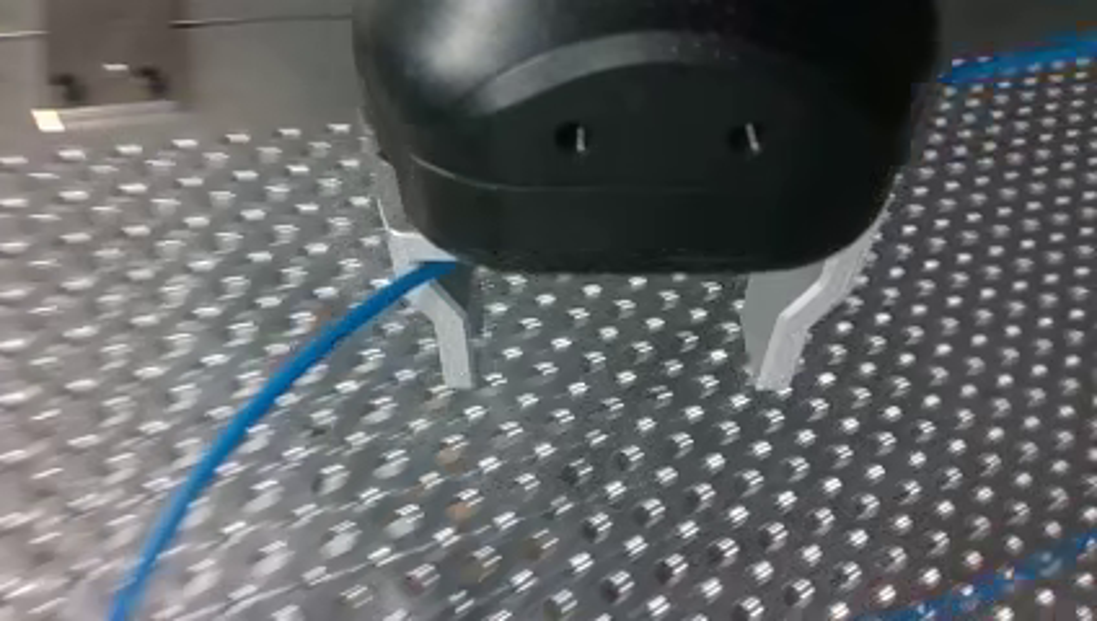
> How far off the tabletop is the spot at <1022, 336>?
It's 0.0 cm up.
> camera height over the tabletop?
It's 25.2 cm up.
